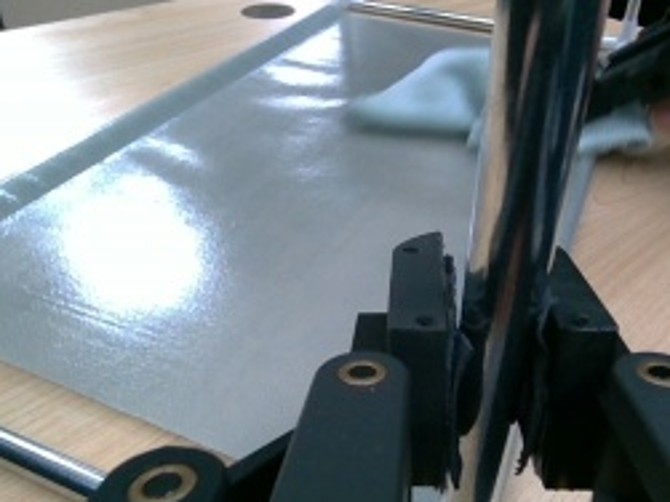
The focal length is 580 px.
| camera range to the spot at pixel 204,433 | 195mm |
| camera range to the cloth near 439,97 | 373mm |
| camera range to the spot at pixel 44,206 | 308mm |
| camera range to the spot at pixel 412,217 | 286mm |
